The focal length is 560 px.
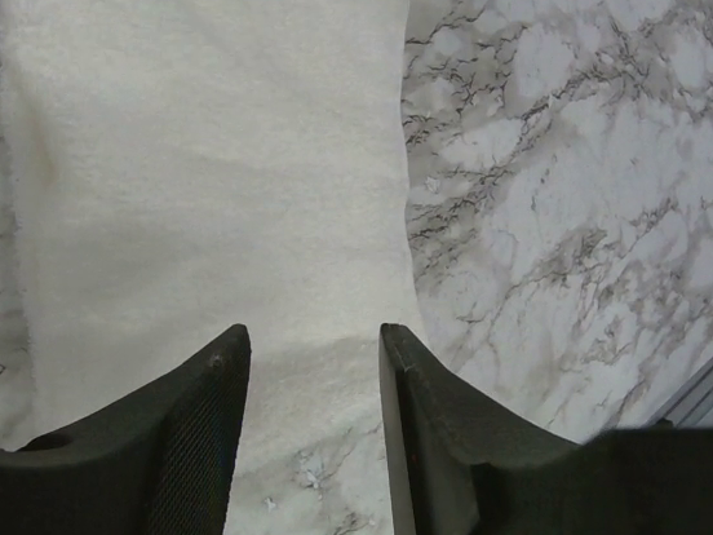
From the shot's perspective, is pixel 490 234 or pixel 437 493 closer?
pixel 437 493

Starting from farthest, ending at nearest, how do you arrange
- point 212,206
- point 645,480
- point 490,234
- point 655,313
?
1. point 655,313
2. point 490,234
3. point 212,206
4. point 645,480

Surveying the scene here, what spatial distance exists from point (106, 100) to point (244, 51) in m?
0.051

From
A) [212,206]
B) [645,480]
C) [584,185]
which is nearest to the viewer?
[645,480]

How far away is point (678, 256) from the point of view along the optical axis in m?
0.544

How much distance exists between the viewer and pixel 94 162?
0.558 ft

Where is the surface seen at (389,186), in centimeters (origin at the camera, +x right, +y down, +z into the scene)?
(1.5, -3.6, 25.4)

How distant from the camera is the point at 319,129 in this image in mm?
222

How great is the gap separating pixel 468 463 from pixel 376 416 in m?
0.238

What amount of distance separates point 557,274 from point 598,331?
90 millimetres

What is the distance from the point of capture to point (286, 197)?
215 millimetres

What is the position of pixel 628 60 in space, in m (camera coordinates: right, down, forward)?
(0.202, -0.155, 0.420)

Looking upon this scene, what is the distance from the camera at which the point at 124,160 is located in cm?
17.5

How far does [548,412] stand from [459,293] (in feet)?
0.502

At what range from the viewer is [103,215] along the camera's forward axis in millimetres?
174

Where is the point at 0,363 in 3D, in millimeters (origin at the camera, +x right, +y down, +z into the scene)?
(-111, 30, 170)

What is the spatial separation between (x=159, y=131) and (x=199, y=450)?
12.3cm

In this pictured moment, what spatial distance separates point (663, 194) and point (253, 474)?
1.424 feet

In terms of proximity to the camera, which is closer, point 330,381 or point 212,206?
point 212,206

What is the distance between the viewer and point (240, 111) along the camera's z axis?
0.647ft

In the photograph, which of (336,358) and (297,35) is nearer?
(297,35)

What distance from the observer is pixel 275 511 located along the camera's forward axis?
9.94 inches

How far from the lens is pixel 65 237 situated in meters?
0.170
